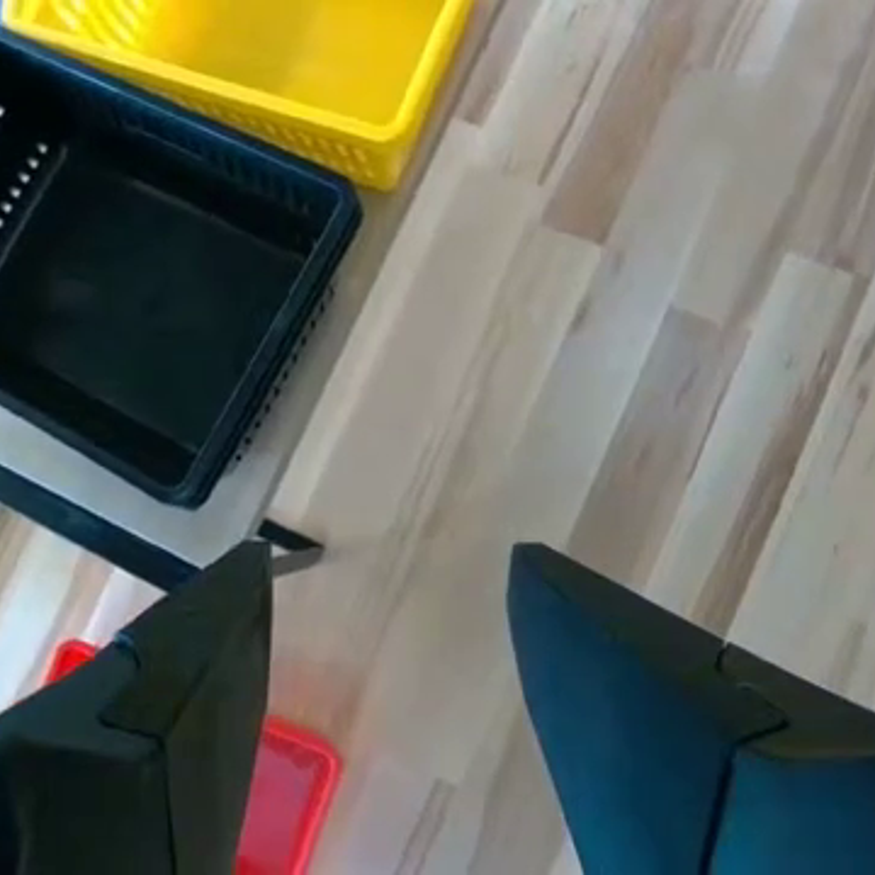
Robot, how far up or down in your own frame do you need to shift to line up with the yellow basket at (314, 71) (mm)? Return JSON. Positive means up. -> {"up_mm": 90}
Is the yellow basket at (314, 71) located at the right of the gripper, in this picture? Return JSON. -> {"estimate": false}
Where's the red perforated plastic basket at (292, 774) relative to you, gripper frame, all three ways (mm)? Return JSON. Count right and up and forward as positive. -> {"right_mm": -33, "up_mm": -252, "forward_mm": 236}
Sighting down the gripper, is the black basket at (93, 253) within 50 mm of that line? Return JSON. -> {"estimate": false}
How far must the jaws travel forward to reach the level of the black basket at (93, 253) (mm)? Return JSON. -> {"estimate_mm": 217}
Project the fingertip-to-yellow basket at (314, 71) vector onto the approach axis: how long is it (mm)? Return JSON. -> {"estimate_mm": 259}
